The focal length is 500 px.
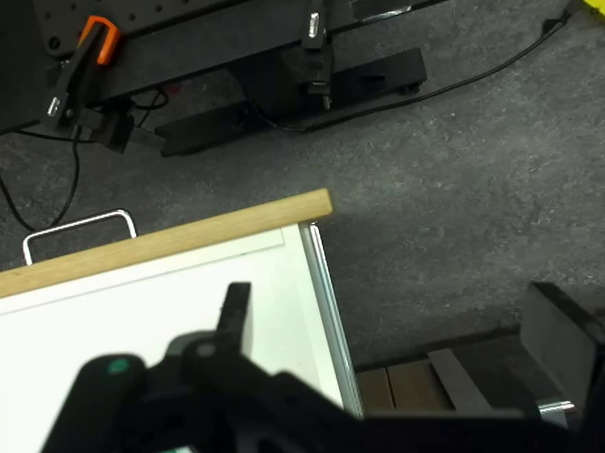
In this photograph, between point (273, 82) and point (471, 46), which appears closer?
point (273, 82)

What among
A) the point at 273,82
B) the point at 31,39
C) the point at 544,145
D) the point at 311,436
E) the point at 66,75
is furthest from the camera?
the point at 544,145

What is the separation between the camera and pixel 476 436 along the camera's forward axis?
0.298 feet

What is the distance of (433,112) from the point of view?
1189 mm

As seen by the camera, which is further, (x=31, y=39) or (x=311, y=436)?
(x=31, y=39)

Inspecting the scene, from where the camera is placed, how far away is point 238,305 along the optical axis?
136 mm

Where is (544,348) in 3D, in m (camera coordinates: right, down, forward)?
(0.070, 0.035, 0.147)

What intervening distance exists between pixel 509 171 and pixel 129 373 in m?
1.190

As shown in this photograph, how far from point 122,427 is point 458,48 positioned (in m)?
1.237

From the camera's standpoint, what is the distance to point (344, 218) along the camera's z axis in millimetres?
1219

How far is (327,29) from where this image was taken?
1.517 feet

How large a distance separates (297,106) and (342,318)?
518 mm

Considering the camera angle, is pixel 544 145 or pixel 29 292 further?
pixel 544 145

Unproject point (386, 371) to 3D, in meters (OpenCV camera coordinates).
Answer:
(0.174, 0.305, 1.056)

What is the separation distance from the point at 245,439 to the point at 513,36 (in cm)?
126.4

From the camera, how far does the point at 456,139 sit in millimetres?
1183

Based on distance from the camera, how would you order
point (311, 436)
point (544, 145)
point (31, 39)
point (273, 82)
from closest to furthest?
1. point (311, 436)
2. point (31, 39)
3. point (273, 82)
4. point (544, 145)

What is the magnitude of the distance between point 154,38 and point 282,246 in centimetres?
23.4

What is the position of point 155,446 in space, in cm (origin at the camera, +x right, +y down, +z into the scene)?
(-3.3, 4.9, 11.1)

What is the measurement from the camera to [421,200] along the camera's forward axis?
1195 millimetres

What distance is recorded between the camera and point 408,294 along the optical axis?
120.0cm

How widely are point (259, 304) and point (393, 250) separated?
769mm

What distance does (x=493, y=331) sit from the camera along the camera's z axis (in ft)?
3.866
